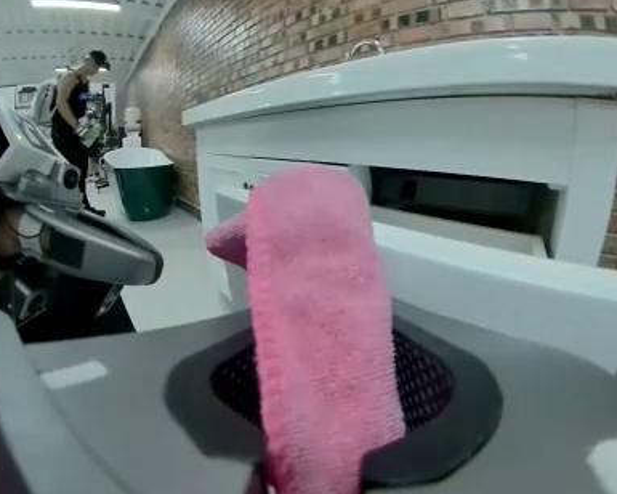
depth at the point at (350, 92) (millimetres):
268
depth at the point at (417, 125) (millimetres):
256
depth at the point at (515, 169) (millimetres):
196
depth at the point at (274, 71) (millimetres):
1015
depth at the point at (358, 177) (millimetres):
368
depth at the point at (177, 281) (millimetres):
1353
